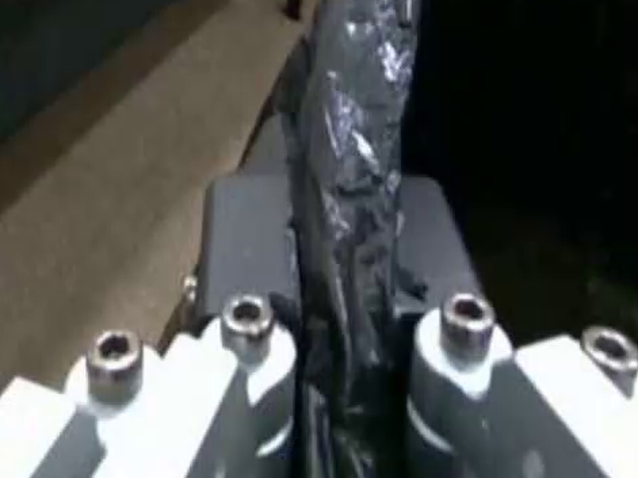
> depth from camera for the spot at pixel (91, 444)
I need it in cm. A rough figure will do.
8
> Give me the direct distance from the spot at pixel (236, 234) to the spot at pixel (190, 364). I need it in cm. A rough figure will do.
3
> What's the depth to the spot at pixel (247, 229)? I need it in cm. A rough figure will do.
11
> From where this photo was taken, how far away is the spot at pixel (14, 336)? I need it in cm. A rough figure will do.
55
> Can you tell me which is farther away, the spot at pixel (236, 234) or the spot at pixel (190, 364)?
spot at pixel (236, 234)
